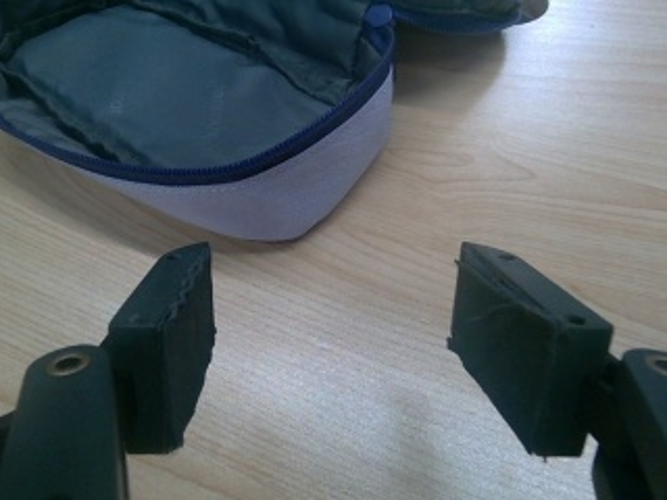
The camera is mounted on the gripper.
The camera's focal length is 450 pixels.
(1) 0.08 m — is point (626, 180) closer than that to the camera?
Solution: nope
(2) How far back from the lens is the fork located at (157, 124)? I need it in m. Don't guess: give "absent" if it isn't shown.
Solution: absent
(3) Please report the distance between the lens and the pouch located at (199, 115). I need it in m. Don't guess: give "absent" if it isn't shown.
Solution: 0.212
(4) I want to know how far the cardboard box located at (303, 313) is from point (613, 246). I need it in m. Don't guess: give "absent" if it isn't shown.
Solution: absent
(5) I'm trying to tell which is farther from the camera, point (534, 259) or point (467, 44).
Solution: point (467, 44)
